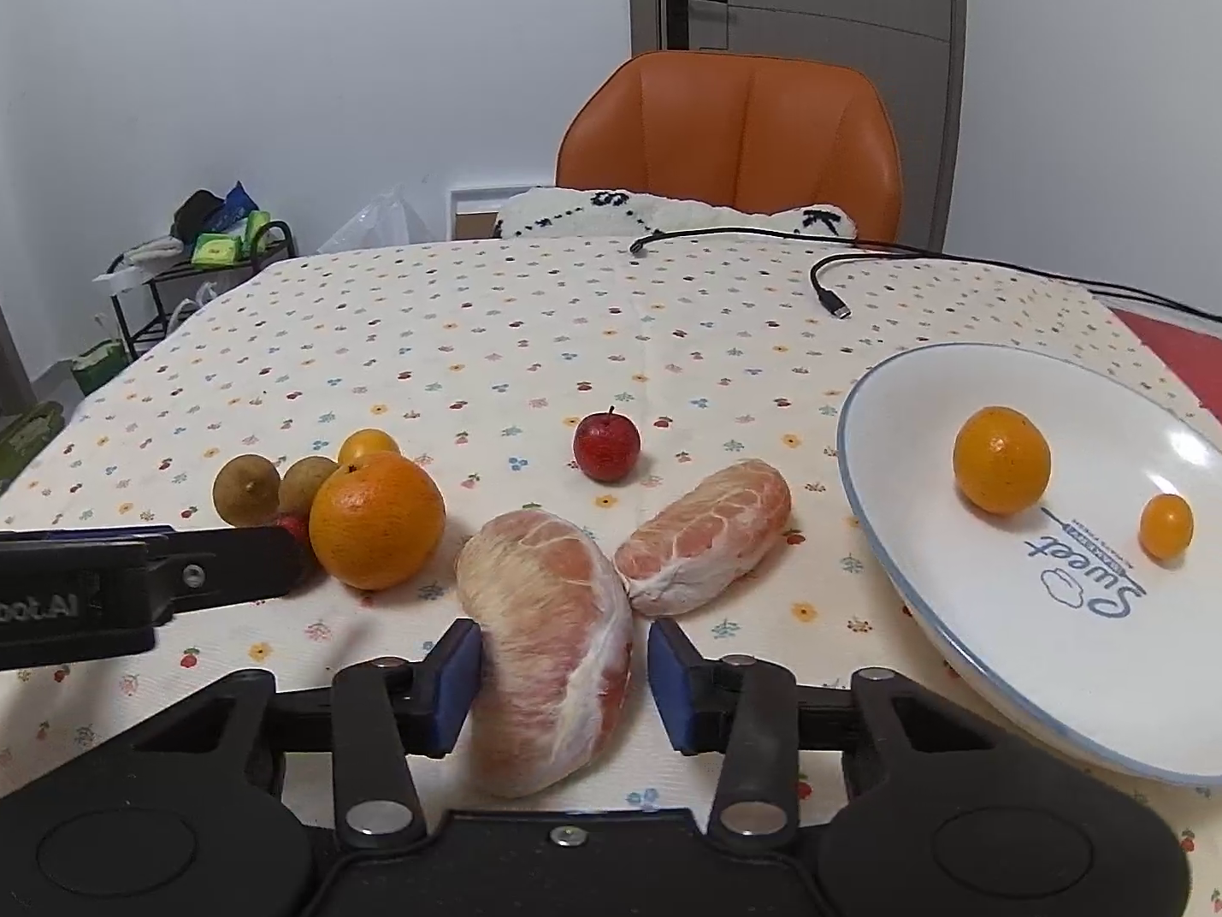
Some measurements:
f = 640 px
- the peeled pomelo segment near (547, 601) vs the orange fruit near (376, 523) farther: the orange fruit
- sensor-to-red apple-like fruit near (604, 439) distance: 22.6 cm
- the red apple-like fruit near (604, 439) width across: 2.5 cm
- the white plate near (1107, 651) observed depth: 14.5 cm
